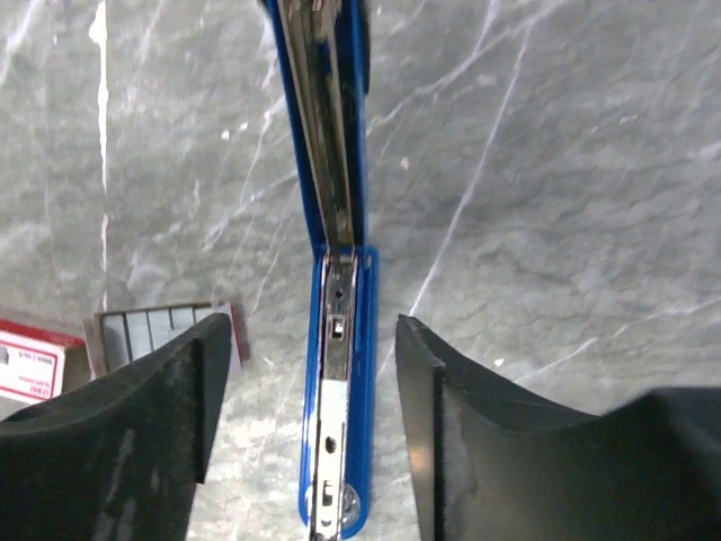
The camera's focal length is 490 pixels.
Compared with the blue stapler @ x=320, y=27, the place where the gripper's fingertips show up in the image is lower.
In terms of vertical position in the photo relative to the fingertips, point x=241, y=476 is further down.
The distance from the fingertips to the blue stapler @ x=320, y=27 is 8.4 centimeters.
